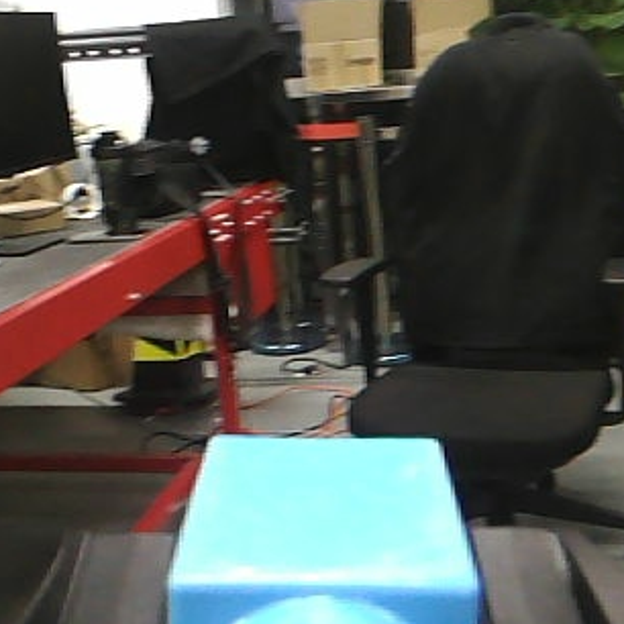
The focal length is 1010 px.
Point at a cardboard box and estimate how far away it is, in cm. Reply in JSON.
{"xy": [339, 27], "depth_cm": 327.6}
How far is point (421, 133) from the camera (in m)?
2.21
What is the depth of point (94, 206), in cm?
236.0
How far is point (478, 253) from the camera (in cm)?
219.1
